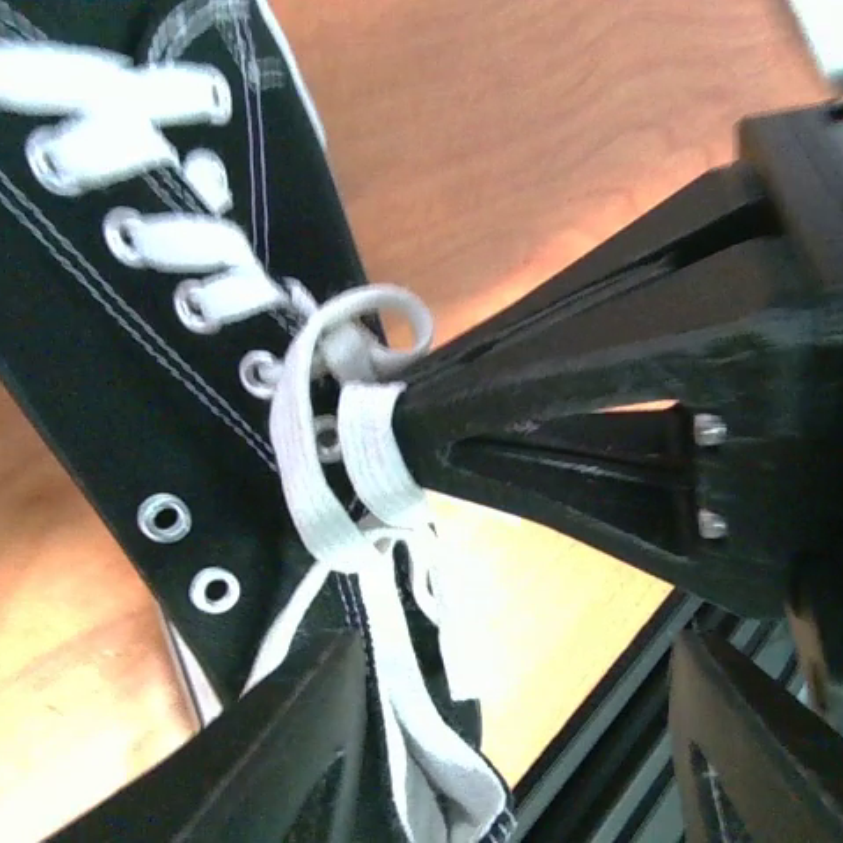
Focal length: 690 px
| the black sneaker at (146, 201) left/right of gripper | left |
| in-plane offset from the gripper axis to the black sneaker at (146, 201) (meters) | 0.067 to the left and 0.056 up |
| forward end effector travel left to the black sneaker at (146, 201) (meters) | 0.056 |
